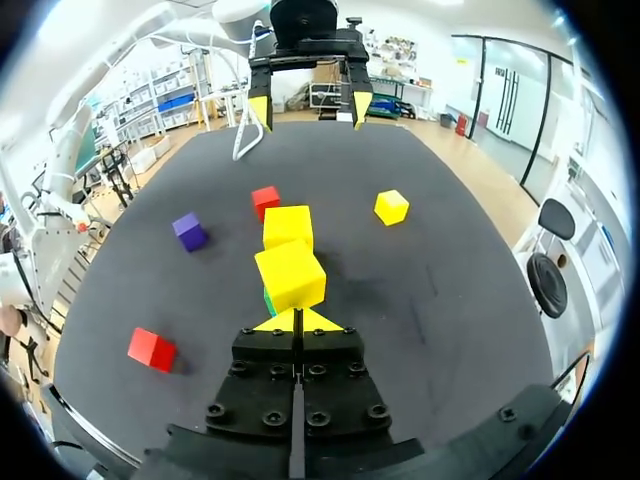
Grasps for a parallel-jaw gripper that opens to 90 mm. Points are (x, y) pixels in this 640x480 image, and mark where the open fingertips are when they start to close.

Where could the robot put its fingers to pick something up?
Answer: [[369, 220], [411, 208]]

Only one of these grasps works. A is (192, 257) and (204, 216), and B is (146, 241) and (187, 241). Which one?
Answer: A

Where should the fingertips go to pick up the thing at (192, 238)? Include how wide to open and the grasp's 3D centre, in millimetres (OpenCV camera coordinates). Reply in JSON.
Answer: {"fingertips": [[175, 247], [209, 226]], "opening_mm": 53, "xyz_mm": [-144, 5, 239]}

